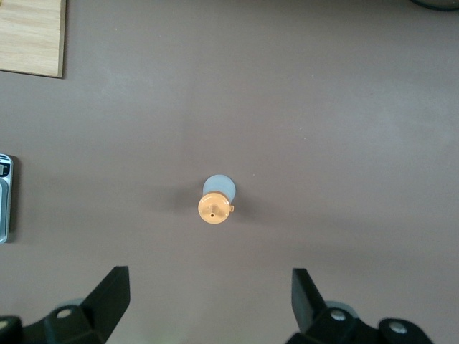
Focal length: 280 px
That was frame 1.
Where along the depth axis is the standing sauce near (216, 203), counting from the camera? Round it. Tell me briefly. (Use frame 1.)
46 cm.
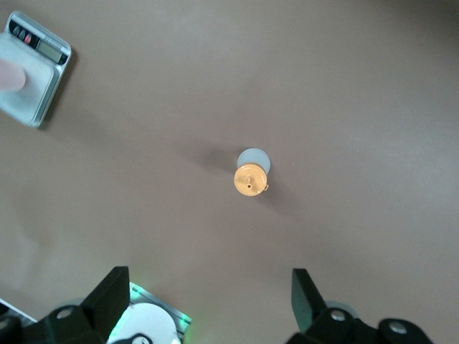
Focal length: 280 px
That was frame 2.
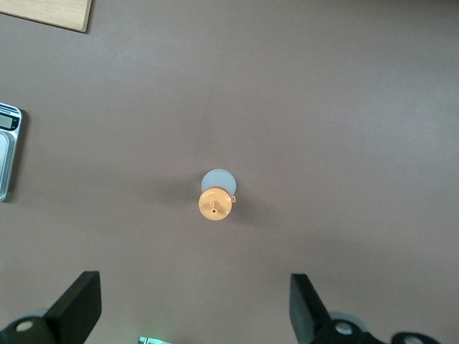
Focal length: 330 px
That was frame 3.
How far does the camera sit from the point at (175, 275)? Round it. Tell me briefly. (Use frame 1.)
It's about 64 cm away.
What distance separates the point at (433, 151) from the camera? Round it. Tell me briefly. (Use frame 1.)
About 60 cm from the camera.
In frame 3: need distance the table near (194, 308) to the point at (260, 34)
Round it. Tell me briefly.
approx 59 cm
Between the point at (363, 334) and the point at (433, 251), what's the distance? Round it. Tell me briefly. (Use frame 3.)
My estimate is 72 cm.
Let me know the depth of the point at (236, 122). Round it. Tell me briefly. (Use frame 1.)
The depth is 59 cm.
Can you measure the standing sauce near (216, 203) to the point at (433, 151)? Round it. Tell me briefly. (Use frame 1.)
approx 49 cm
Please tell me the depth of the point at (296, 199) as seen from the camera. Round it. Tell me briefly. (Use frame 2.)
61 cm from the camera.
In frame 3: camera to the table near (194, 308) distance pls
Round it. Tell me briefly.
Roughly 72 cm from the viewpoint.
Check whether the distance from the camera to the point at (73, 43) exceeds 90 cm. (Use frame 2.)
no
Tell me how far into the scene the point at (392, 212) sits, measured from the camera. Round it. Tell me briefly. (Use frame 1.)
Close to 62 cm.
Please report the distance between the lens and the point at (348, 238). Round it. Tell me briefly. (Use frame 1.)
Depth: 63 cm.
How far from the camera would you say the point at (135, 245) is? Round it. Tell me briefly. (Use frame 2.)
It's about 68 cm away.
